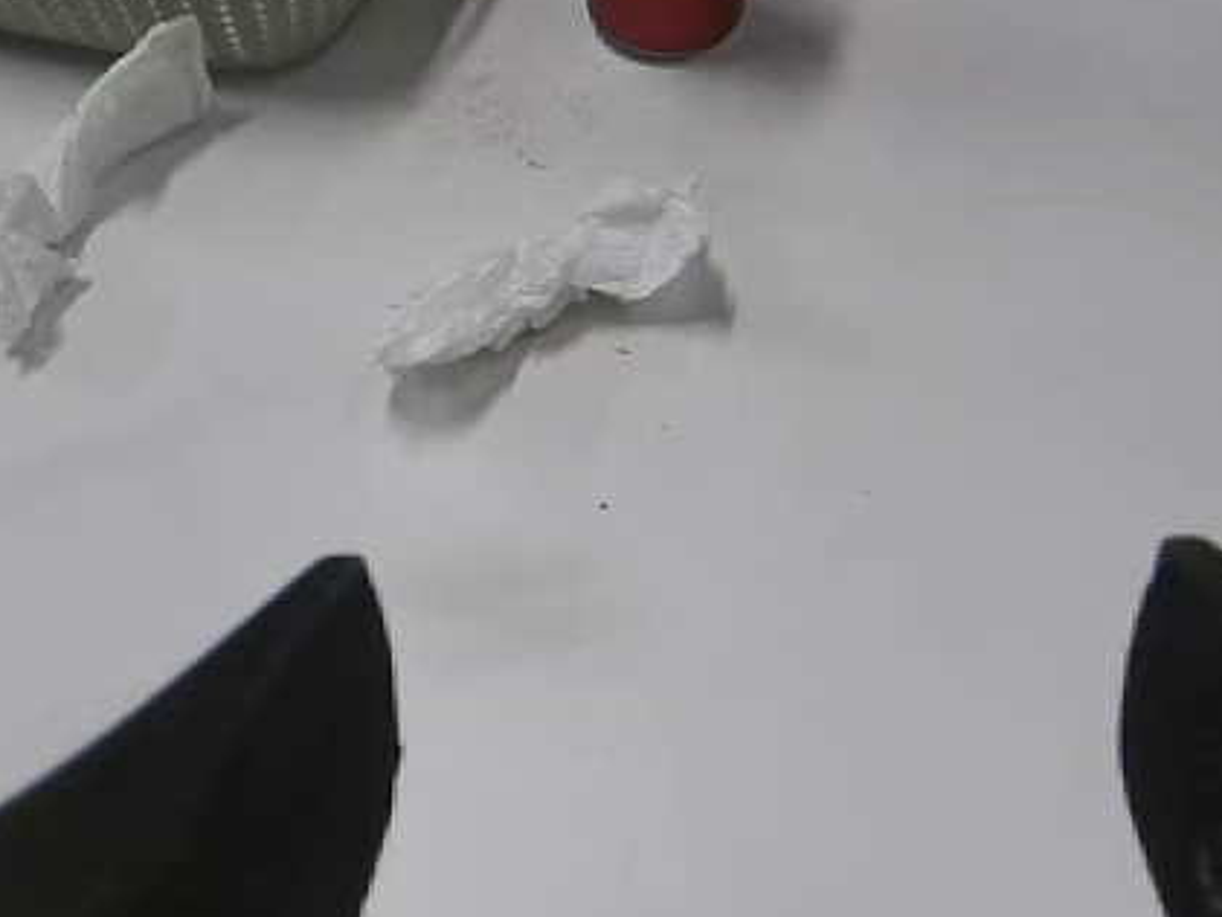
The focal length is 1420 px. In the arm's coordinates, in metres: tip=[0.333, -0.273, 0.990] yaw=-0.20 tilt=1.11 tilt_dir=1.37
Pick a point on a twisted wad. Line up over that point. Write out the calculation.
Twisted wad: at (50, 187)
Going straight down, the gripper lands: below the picture
Error right in the picture: about -0.211 m
Error up in the picture: about 0.266 m
Picture right, in the arm's axes = (cos(yaw), sin(yaw)) = (cos(-0.20), sin(-0.20)) = (0.980, -0.199)
Picture up, in the arm's axes = (-sin(yaw), cos(yaw)) = (0.199, 0.980)
Move = error right * picture right + error up * picture up = -0.211 * (0.980, -0.199) + 0.266 * (0.199, 0.980) = (-0.154, 0.303) m
New position = tip + move = (0.333, -0.273) + (-0.154, 0.303) = (0.179, 0.030) m
Length of the move = sqrt((-0.154)^2 + 0.303^2) = 0.340 m
Already lined up (within 0.02 m)? 0.340 >= 0.02, so no
